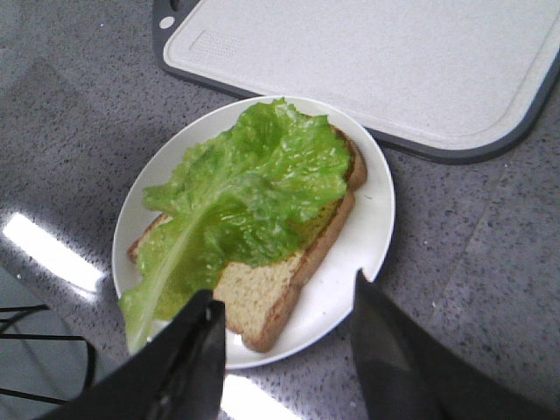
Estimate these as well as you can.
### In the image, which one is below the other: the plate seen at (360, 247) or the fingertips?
The fingertips

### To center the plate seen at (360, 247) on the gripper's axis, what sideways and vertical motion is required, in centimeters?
Right 4.3 centimeters, down 4.0 centimeters

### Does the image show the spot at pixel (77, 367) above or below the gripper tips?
Below

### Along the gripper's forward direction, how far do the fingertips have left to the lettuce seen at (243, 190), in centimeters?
12.1 centimeters

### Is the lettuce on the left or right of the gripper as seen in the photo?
Left

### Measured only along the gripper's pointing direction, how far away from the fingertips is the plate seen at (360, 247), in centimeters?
12.1 centimeters

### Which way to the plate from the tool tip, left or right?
Right

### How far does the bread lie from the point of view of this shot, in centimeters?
23.5 centimeters

